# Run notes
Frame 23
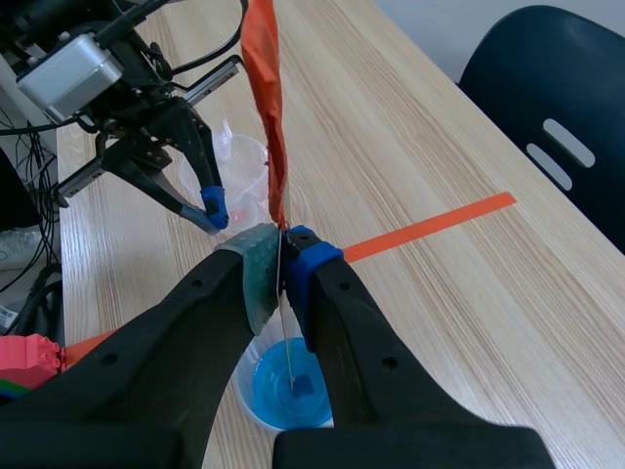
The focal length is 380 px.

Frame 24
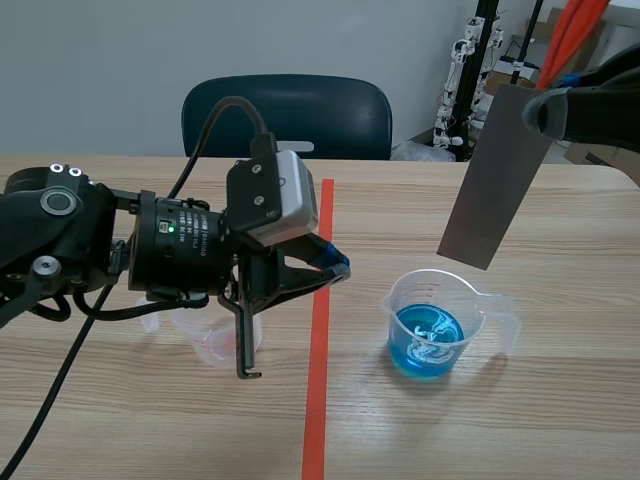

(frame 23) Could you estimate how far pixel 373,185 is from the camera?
48.8 centimetres
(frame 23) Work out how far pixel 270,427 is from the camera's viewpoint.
32.4 centimetres
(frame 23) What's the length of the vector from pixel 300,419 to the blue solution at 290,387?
2.8 centimetres
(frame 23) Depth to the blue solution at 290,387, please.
34.5 centimetres
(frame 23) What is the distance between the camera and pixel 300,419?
33.1 centimetres
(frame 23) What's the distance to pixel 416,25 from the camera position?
90.9 centimetres
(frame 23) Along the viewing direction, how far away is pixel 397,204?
47.1 centimetres
